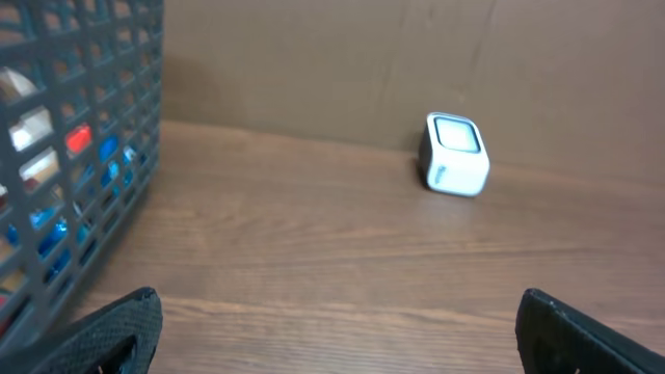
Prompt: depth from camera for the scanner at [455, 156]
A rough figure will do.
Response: 51cm

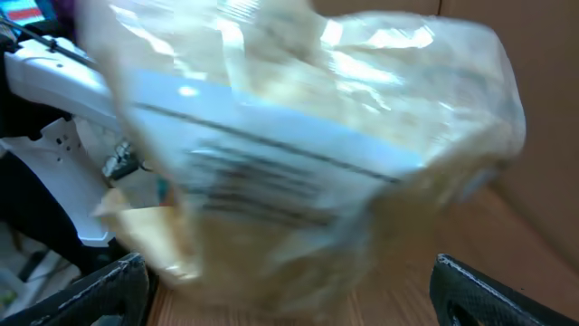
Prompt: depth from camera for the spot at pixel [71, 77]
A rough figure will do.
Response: 30cm

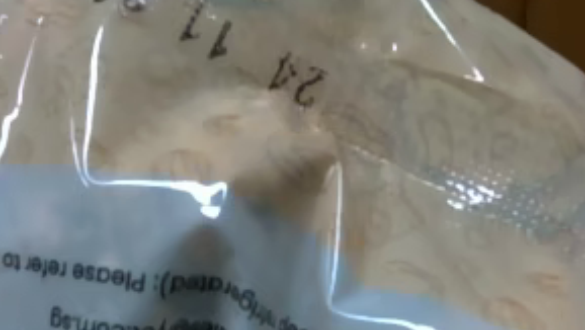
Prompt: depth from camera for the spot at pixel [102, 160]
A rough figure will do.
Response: 7cm

